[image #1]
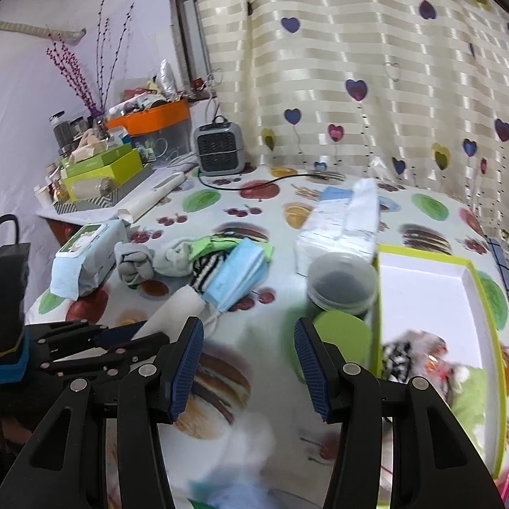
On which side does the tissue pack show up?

left

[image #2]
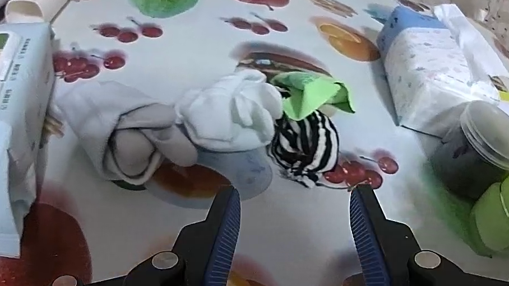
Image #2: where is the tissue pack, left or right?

right

